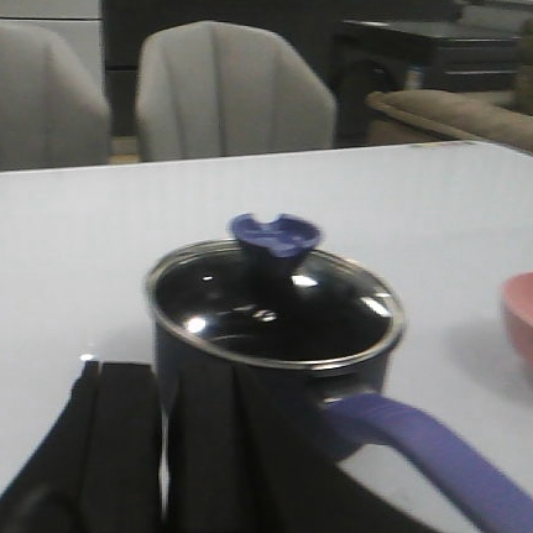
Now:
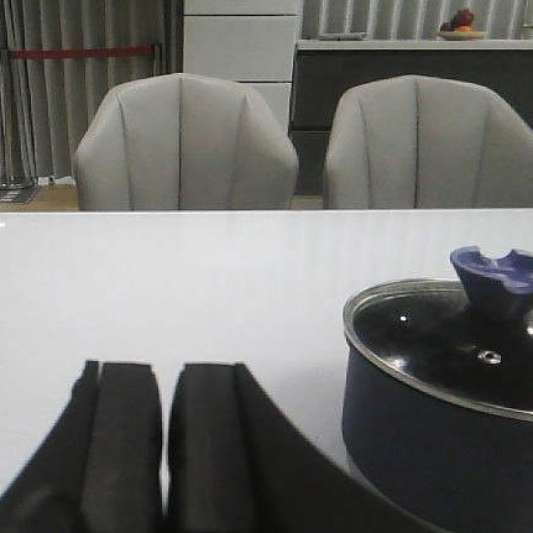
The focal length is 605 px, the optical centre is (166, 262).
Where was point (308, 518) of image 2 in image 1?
on the gripper
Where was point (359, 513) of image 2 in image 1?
on the gripper
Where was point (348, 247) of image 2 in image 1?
[158, 201]
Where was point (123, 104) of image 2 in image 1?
out of view
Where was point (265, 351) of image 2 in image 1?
[81, 319]
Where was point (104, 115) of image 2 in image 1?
out of view
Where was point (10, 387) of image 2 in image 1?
out of view
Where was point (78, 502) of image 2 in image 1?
on the gripper
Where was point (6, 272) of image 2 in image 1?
out of view
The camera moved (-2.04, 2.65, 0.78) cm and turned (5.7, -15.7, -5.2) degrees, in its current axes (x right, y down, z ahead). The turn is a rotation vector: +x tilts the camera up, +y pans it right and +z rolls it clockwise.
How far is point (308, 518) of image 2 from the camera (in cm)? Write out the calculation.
Same point in image 1: it moves with the camera, so can't triangulate
Estimated depth ≈ 6.9 cm
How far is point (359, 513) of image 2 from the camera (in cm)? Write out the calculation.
Same point in image 1: it moves with the camera, so can't triangulate
Estimated depth ≈ 7.0 cm
